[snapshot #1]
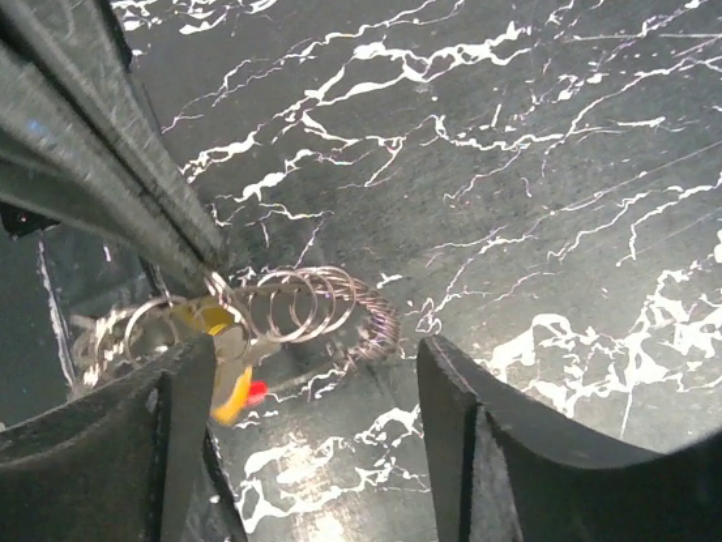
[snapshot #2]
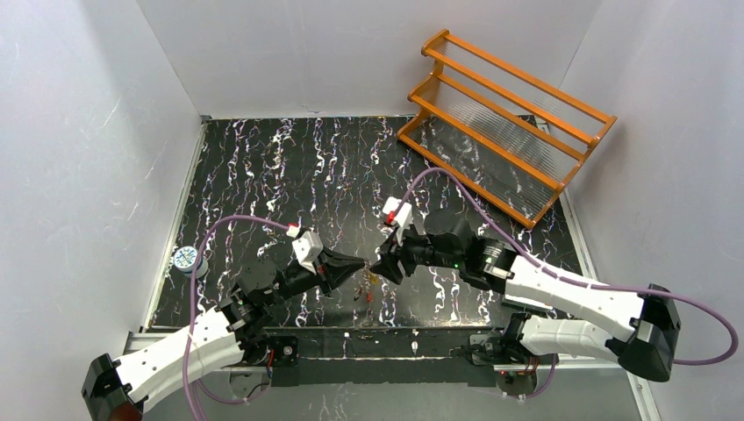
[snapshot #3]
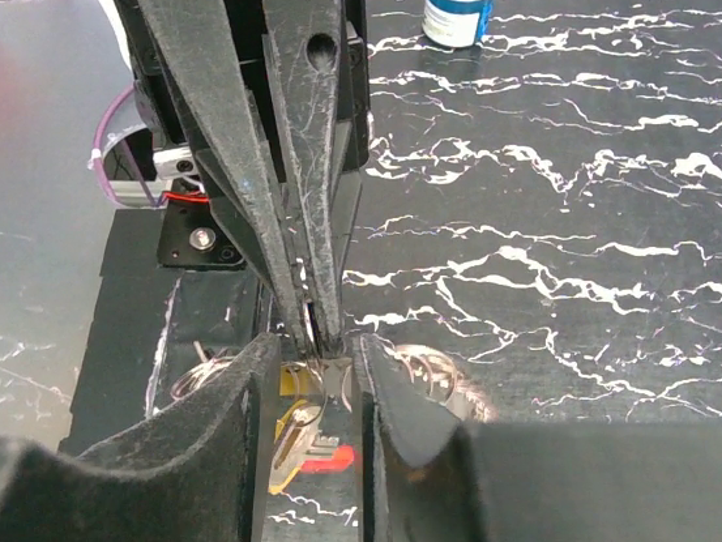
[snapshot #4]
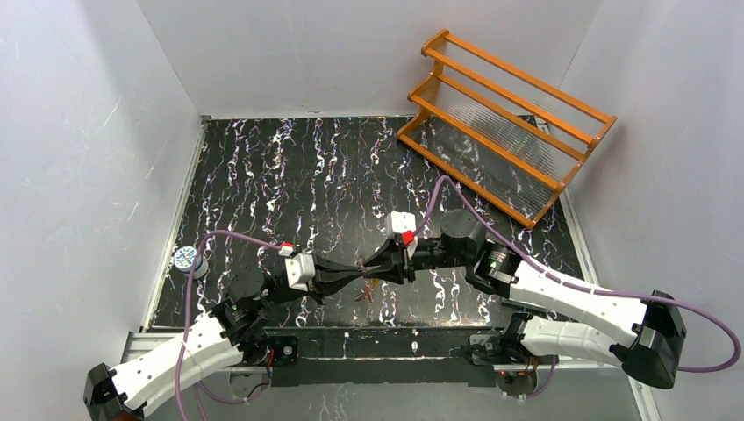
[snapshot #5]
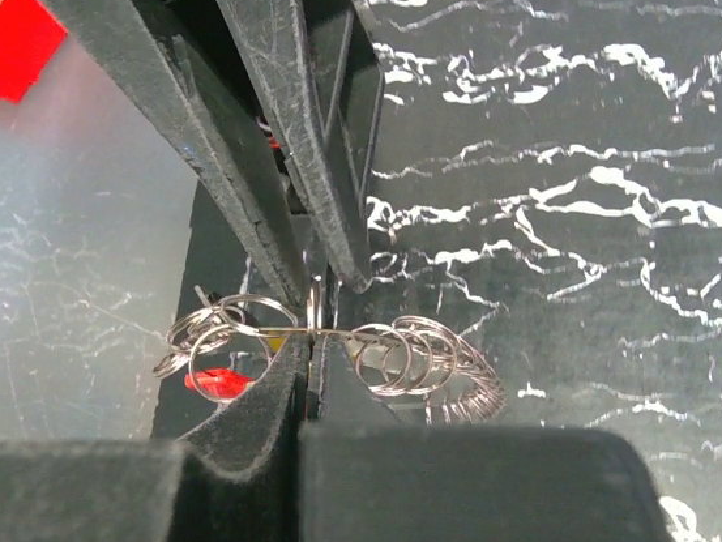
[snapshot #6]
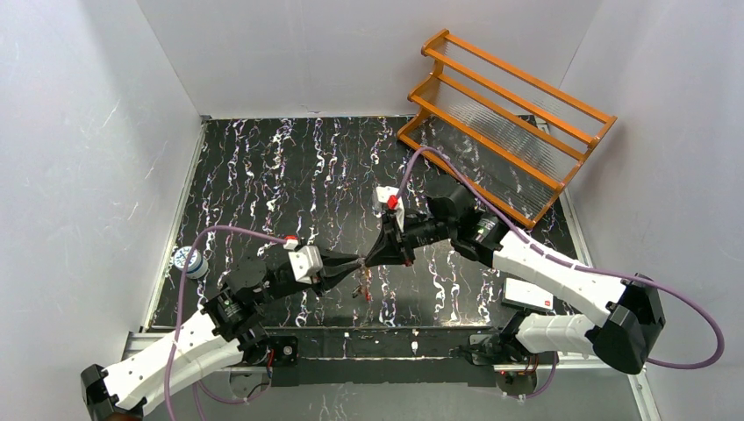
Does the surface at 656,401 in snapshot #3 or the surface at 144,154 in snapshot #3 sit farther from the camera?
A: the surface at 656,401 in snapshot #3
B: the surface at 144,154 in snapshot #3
B
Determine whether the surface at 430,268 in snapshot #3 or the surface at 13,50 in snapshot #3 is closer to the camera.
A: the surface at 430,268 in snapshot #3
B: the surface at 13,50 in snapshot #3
A
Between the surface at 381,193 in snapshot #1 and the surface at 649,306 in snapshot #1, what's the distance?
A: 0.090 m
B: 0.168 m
B
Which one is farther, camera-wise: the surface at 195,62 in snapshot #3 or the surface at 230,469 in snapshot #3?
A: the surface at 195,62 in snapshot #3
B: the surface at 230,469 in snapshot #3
A
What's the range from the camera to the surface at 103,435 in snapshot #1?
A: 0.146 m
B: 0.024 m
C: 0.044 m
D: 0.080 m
D
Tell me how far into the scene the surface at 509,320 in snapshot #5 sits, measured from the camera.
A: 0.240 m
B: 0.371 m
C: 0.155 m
B
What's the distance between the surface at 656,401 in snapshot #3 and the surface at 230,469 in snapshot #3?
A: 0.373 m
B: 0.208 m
A
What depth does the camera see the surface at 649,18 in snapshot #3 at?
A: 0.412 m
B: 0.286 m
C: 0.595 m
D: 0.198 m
C
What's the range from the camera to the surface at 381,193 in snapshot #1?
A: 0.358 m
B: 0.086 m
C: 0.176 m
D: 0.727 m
A
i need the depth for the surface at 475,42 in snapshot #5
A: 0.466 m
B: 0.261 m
A
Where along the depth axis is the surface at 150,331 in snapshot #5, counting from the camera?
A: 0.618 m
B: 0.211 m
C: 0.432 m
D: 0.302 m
C
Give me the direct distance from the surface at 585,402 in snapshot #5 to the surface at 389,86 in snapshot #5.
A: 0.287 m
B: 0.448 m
A
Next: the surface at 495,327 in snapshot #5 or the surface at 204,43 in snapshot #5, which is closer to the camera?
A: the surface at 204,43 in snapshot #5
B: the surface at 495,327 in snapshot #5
A
